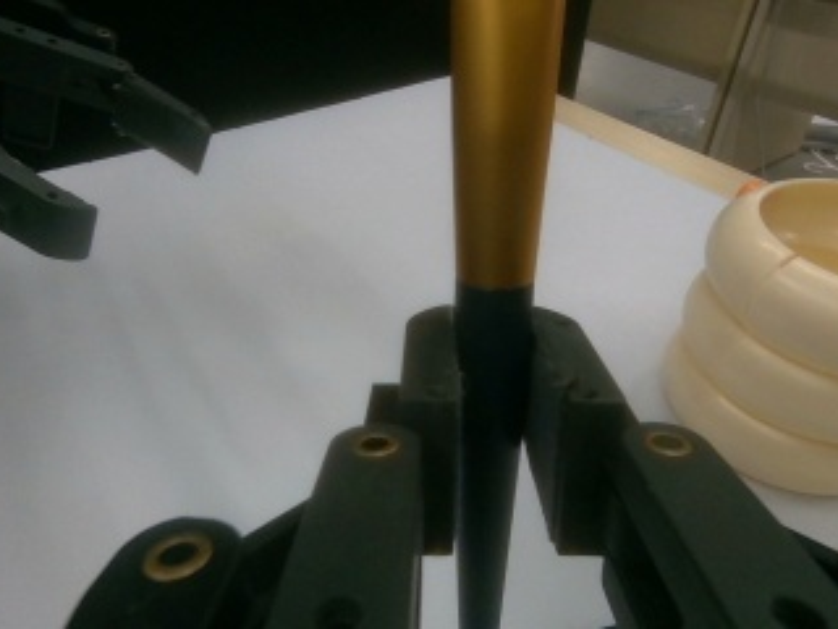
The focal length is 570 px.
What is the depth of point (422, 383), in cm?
7.5
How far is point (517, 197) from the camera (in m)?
0.07
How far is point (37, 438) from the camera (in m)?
0.25
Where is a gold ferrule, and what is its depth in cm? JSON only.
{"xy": [506, 32], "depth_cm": 6.4}
